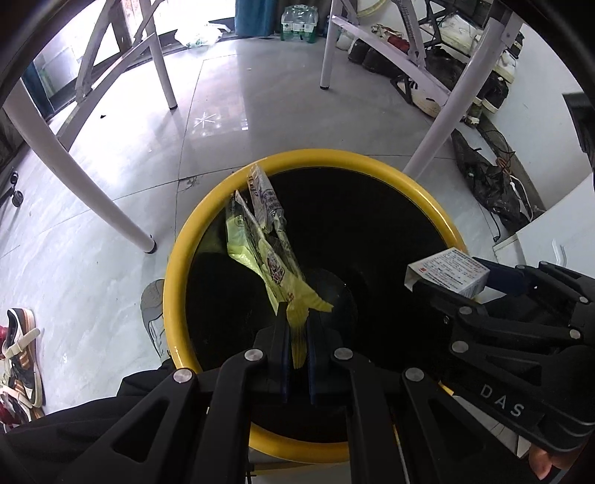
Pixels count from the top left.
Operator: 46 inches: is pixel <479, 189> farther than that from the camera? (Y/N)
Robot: N.
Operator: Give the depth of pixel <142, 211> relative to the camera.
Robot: 16.0 inches.
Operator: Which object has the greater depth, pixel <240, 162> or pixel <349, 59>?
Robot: Pixel <349, 59>.
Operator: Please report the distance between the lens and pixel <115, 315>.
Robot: 13.0 inches.
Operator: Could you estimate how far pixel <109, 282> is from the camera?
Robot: 13.7 inches.
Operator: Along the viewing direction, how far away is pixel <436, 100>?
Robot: 8.6 inches.
